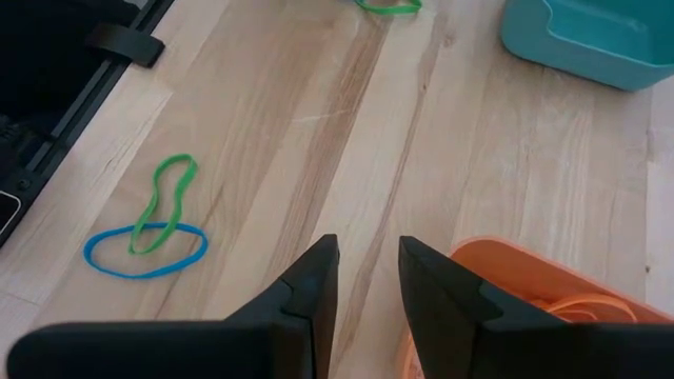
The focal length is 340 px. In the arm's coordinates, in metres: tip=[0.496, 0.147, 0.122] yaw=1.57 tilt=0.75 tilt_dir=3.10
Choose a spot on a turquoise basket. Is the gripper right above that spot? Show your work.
Turquoise basket: at (612, 43)
Where the gripper would land: (346, 292)
Error right in the picture ≈ 0.249 m
Error up in the picture ≈ 0.223 m
Picture right, in the arm's axes = (cos(yaw), sin(yaw)) = (cos(1.57), sin(1.57)) = (0.001, 1.000)
Picture up, in the arm's axes = (-sin(yaw), cos(yaw)) = (-1.000, 0.001)
Move = error right × picture right + error up × picture up = 0.249 × (0.001, 1.000) + 0.223 × (-1.000, 0.001) = (-0.223, 0.249) m
New position = tip + move = (0.496, 0.147) + (-0.223, 0.249) = (0.273, 0.396) m
Length of the move = √((-0.223)² + 0.249²) = 0.334 m
Lined up (within 0.02 m)? 0.334 ≥ 0.02, so no
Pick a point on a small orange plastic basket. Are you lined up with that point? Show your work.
Small orange plastic basket: at (528, 275)
Where the gripper would land: (346, 292)
Error right in the picture ≈ 0.102 m
Error up in the picture ≈ 0.006 m
Picture right, in the arm's axes = (cos(yaw), sin(yaw)) = (cos(1.57), sin(1.57)) = (0.001, 1.000)
Picture up, in the arm's axes = (-sin(yaw), cos(yaw)) = (-1.000, 0.001)
Move = error right × picture right + error up × picture up = 0.102 × (0.001, 1.000) + 0.006 × (-1.000, 0.001) = (-0.006, 0.102) m
New position = tip + move = (0.496, 0.147) + (-0.006, 0.102) = (0.490, 0.249) m
Length of the move = √((-0.006)² + 0.102²) = 0.102 m
Lined up (within 0.02 m)? 0.102 ≥ 0.02, so no
